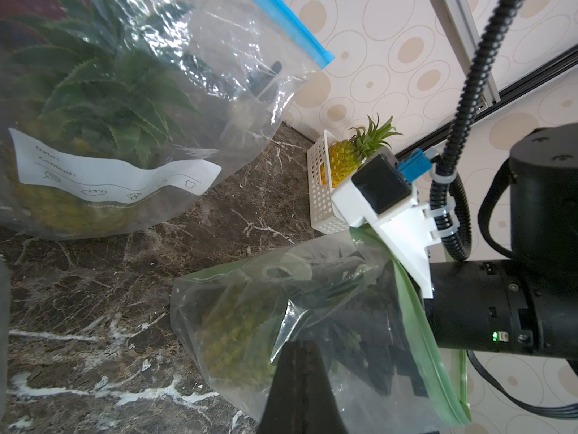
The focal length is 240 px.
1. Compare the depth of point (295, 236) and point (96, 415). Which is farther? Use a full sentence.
Ranking point (295, 236) and point (96, 415) by depth, the farther comes out as point (295, 236).
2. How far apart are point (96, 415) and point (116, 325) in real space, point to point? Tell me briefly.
Straight-line distance, point (96, 415) to point (116, 325): 7.6 cm.
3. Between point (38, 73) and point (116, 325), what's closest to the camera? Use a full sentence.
For point (38, 73) versus point (116, 325), closer to the camera is point (38, 73).
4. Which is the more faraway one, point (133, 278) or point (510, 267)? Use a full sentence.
Measured from the camera, the farther of point (133, 278) and point (510, 267) is point (133, 278).
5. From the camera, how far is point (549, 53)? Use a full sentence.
Point (549, 53) appears at a camera distance of 58.7 cm.
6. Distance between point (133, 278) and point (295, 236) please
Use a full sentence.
The real-world distance between point (133, 278) and point (295, 236) is approximately 30.8 cm.
